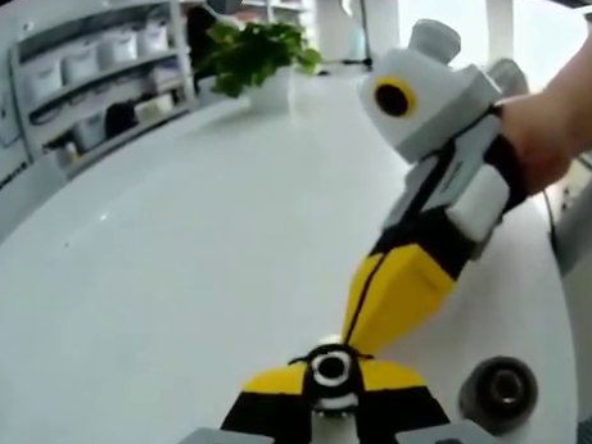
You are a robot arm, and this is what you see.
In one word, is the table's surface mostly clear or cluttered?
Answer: Clear
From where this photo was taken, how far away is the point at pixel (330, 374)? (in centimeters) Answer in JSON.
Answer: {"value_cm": 11.5}
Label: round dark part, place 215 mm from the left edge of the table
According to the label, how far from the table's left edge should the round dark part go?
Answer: 215 mm
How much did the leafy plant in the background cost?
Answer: The photo can't show what the plant cost.
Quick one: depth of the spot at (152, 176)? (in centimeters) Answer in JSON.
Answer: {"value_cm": 47.5}
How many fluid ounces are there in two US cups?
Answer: 16 fluid ounces
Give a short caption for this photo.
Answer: Grippers working over a white table
